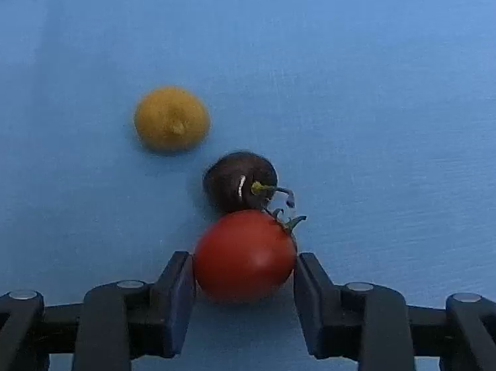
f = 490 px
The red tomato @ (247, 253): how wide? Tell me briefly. I'd estimate 3.1 centimetres.
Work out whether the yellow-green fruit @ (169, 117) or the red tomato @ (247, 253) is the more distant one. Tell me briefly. the yellow-green fruit
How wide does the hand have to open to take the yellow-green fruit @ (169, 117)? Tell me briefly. About 2.9 centimetres, judging by the image.
